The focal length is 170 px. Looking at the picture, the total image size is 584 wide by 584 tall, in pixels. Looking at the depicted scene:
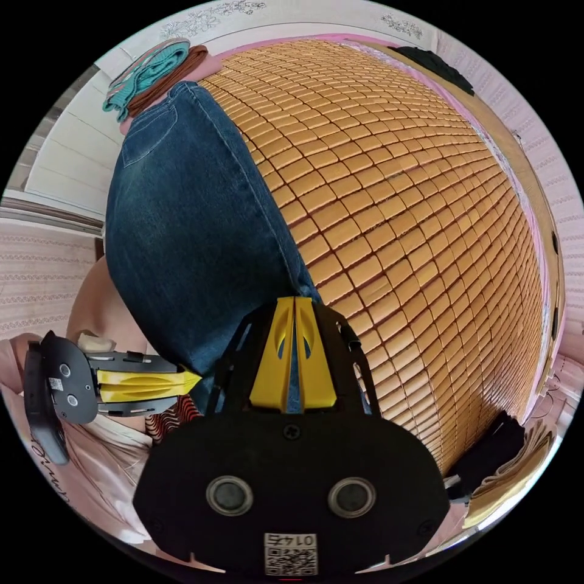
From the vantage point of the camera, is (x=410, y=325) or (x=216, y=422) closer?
(x=216, y=422)

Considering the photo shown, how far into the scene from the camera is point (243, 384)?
0.209ft

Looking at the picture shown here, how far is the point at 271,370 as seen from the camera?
0.233 ft

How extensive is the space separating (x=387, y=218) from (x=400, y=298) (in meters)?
0.091

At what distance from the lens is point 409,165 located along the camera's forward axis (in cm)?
15.3

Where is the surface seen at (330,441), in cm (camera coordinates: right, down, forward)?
(1.1, 4.4, 4.1)

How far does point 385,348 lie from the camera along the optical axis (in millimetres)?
169

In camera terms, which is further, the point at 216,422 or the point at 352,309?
the point at 352,309

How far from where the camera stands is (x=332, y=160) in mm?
157

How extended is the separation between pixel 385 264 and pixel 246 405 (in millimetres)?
176

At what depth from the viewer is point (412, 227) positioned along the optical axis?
160 mm

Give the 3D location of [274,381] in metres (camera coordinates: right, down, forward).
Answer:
(-0.008, 0.035, 0.066)

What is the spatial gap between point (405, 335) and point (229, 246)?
21.0 centimetres

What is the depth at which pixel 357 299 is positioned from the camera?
0.167m

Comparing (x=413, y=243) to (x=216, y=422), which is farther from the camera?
(x=413, y=243)

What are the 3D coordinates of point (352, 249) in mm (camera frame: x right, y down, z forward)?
(60, -48, 164)

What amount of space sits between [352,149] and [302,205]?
108mm

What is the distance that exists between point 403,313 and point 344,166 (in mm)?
180

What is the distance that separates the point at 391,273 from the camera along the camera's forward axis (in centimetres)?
16.4

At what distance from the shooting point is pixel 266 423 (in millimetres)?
46

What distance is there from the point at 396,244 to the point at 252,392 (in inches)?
7.50
